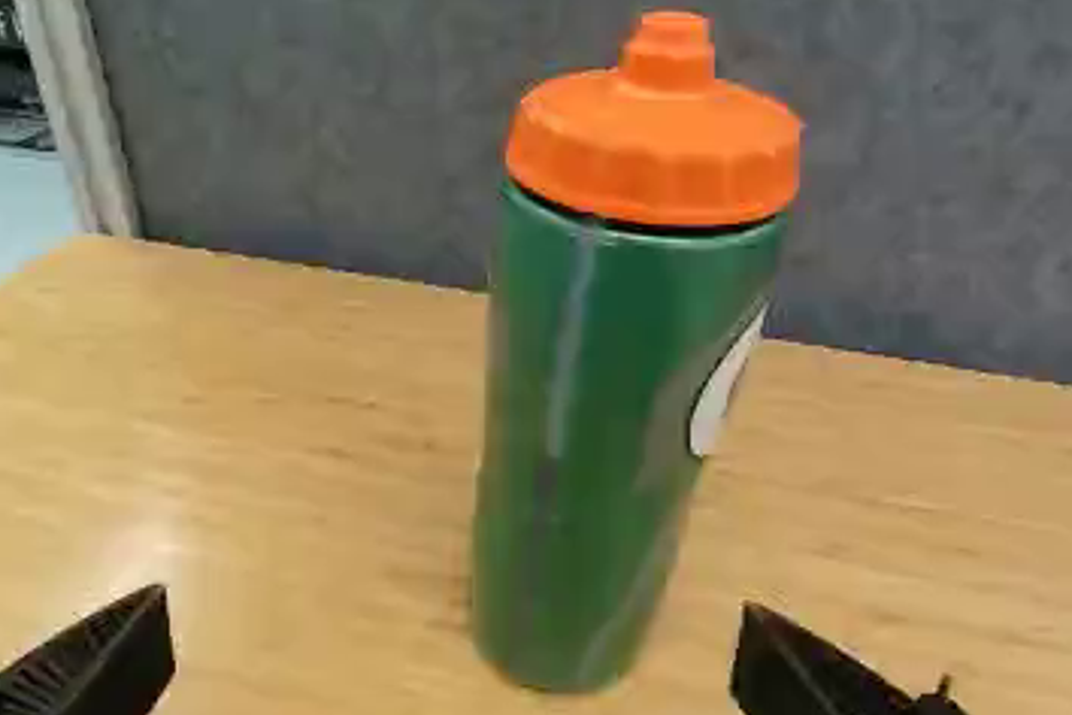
If I crop a thin strip at a time from the left side, which of the grey partition or the green bottle seen at (604, 422) stays in the picture longer? the grey partition
If a printer prints this photo starting from its bottom edge, which of the green bottle seen at (604, 422) or the grey partition gets printed first? the green bottle
If this photo were rotated 180 degrees, would the grey partition end up left of centre? yes
If the true camera distance of the grey partition were mistakenly recorded as the distance of the green bottle seen at (604, 422), would the recorded value for the green bottle seen at (604, 422) be too high or too low? too high
